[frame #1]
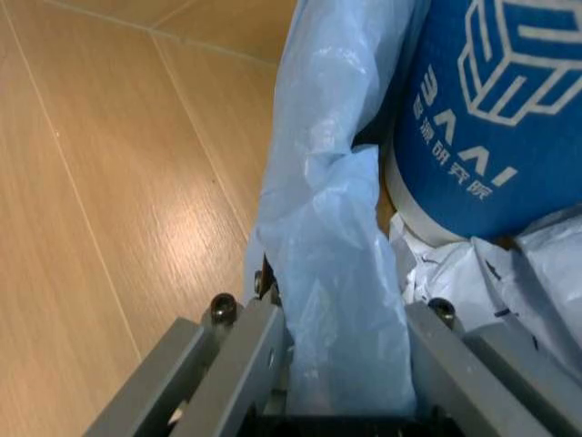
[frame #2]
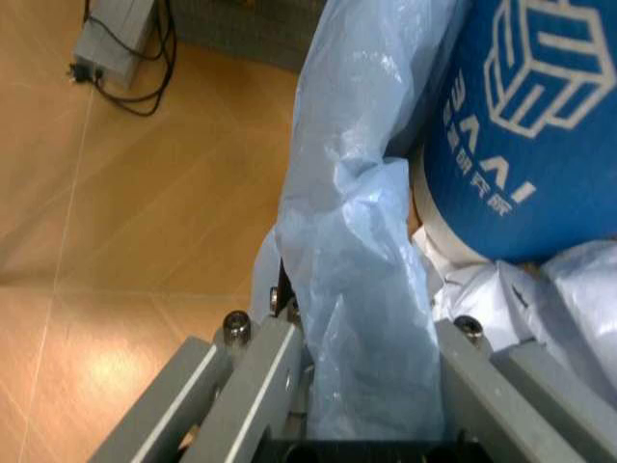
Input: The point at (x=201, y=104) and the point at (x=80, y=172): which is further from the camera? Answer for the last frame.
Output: the point at (x=201, y=104)
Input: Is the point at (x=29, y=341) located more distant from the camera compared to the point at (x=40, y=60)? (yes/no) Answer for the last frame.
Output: no
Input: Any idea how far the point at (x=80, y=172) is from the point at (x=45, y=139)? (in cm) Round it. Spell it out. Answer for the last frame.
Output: ten centimetres
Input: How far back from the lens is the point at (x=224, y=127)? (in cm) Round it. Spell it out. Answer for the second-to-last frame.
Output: thirty-five centimetres
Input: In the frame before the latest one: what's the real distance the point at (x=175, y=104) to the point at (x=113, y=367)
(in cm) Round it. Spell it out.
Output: twenty-three centimetres
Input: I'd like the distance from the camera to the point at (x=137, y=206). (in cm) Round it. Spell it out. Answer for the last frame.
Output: eighty-one centimetres
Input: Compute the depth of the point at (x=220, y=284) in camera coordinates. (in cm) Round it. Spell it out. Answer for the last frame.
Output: eighty-two centimetres
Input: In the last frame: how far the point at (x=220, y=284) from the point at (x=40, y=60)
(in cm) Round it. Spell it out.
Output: sixty-five centimetres
